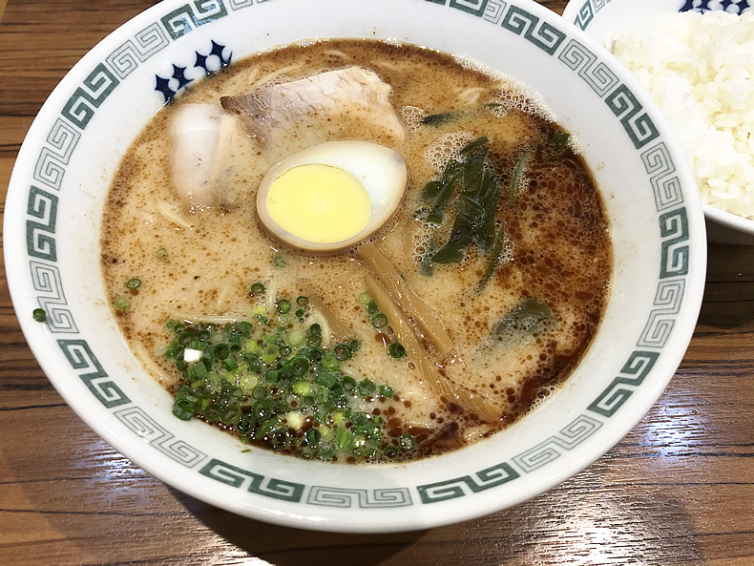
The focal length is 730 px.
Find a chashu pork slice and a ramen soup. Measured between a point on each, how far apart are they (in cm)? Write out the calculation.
Chashu pork slice: pixel (320, 106), depth ≈ 27.4 cm
Ramen soup: pixel (357, 250), depth ≈ 24.3 cm
Difference across the image ≈ 5.8 cm
Depth difference = 27.4 - 24.3 = 3.1 cm
Distance = sqrt(difference across the image^2 + depth difference^2) = sqrt(5.8^2 + 3.1^2) = 6.6 cm
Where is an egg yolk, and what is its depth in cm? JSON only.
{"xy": [319, 202], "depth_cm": 24.8}
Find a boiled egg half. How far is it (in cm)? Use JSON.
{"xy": [331, 196], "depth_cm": 25.0}
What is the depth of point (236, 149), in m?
0.263
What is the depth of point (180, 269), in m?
0.237
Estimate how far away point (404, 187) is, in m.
0.253
